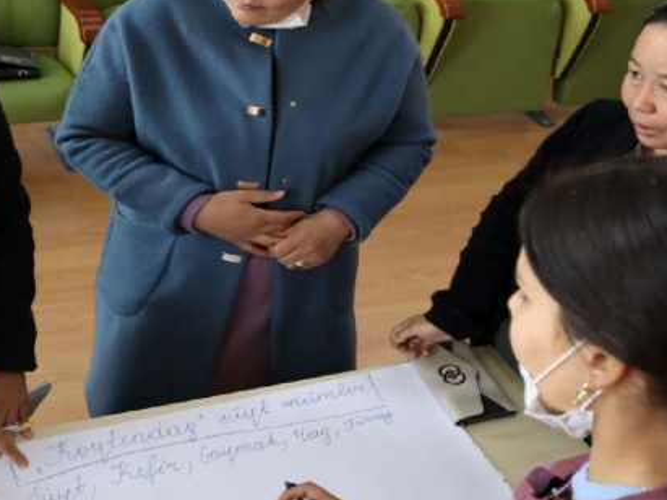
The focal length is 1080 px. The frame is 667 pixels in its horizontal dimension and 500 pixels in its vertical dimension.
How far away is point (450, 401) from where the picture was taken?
5.29 ft

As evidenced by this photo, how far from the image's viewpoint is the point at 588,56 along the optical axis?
4704 mm

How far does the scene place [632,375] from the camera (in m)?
0.94

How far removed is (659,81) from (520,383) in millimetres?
516

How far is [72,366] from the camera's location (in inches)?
116

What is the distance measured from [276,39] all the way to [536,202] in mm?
804

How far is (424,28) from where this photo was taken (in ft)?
14.2

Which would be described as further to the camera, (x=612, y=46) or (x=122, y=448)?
(x=612, y=46)

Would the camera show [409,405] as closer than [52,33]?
Yes

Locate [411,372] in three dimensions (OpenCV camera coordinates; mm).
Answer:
(121, 190, 1683)

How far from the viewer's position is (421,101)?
1.85 m

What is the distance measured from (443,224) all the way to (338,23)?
7.43ft

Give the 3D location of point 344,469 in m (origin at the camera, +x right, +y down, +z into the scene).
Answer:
(0.02, 0.30, 1.47)

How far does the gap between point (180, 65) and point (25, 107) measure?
2123mm

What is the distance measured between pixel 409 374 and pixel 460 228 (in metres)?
2.28

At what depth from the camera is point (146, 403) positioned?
6.35ft

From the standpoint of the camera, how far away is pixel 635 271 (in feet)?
2.85

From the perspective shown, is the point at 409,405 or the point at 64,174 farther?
the point at 64,174

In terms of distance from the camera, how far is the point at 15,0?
3.88 meters

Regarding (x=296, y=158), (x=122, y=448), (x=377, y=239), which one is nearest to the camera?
(x=122, y=448)

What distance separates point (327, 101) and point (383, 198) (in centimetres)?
19

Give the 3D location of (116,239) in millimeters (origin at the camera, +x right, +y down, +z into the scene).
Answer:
(-379, -18, 1877)

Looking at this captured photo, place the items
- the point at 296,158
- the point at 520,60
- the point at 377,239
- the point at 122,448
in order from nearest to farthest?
the point at 122,448
the point at 296,158
the point at 377,239
the point at 520,60
